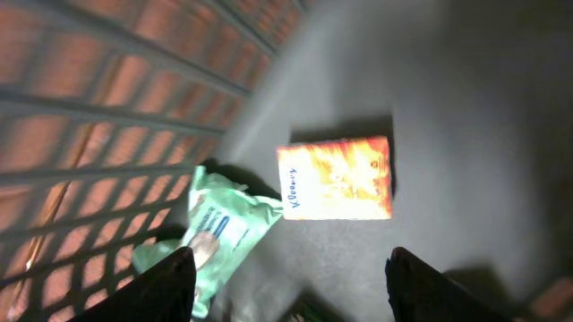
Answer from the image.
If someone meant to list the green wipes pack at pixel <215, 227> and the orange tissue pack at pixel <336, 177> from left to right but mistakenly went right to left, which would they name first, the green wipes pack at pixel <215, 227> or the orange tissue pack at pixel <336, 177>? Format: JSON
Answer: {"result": "the orange tissue pack"}
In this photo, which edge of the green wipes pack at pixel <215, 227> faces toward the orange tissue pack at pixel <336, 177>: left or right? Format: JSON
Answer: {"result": "right"}
